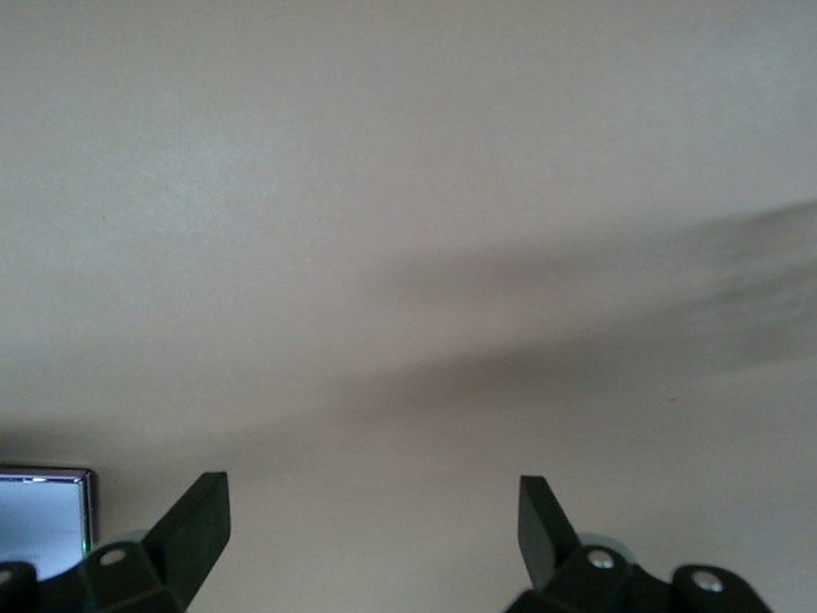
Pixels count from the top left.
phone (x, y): (40, 519)
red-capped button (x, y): no red-capped button visible
